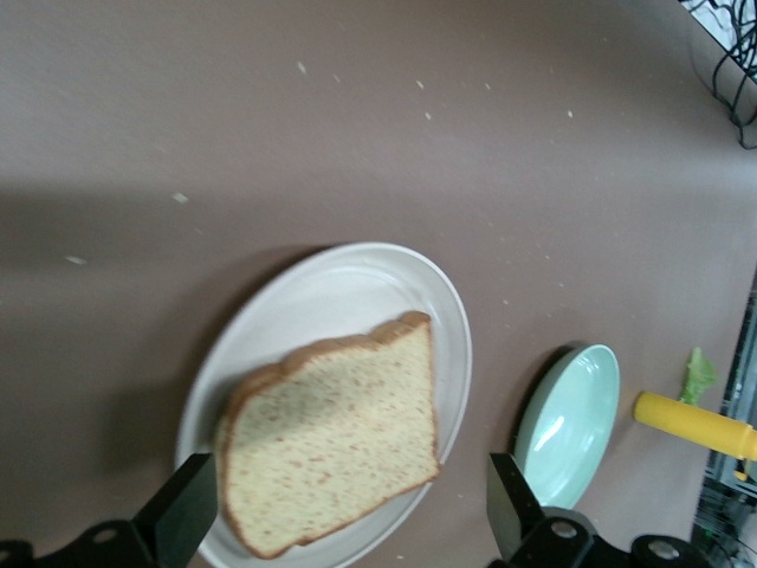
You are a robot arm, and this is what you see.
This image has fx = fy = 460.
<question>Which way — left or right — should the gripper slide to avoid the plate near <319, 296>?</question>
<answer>right</answer>
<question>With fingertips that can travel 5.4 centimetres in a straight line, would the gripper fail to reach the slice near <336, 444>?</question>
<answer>Yes.</answer>
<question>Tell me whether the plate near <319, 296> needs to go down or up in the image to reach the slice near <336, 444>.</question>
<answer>down</answer>
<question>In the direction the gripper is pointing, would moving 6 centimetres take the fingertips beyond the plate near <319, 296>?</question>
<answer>No.</answer>
